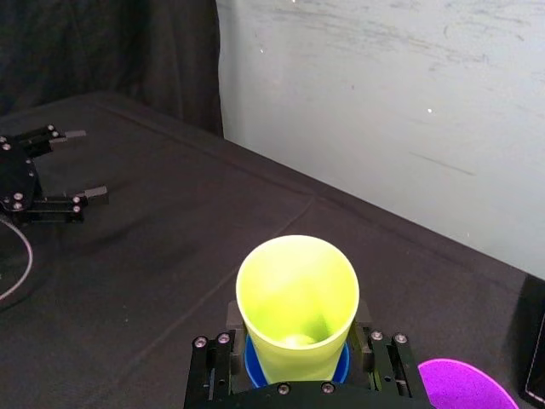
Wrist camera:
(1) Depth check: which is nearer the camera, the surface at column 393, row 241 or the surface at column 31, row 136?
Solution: The surface at column 31, row 136.
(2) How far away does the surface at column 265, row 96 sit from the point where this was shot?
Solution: Roughly 82.9 cm.
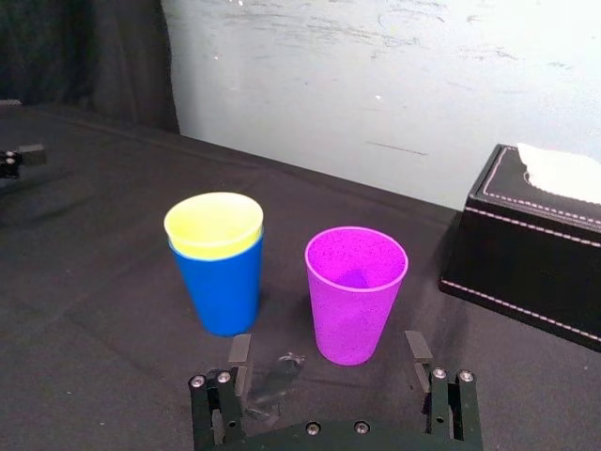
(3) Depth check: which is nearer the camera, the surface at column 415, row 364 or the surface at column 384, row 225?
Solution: The surface at column 415, row 364.
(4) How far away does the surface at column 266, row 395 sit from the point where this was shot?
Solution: Roughly 23.9 cm.
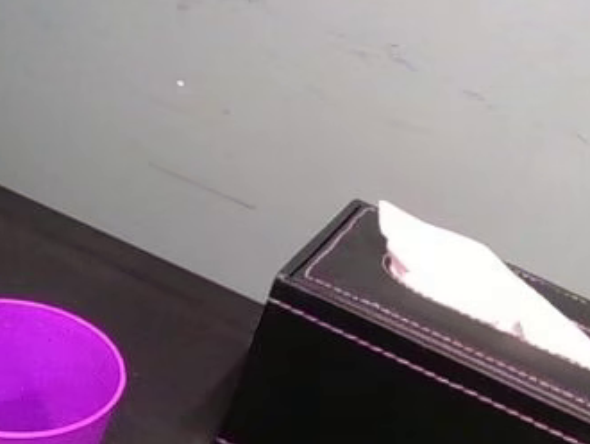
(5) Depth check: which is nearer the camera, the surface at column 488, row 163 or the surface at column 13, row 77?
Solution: The surface at column 488, row 163.
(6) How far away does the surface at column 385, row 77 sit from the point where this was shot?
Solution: Roughly 63.9 cm.
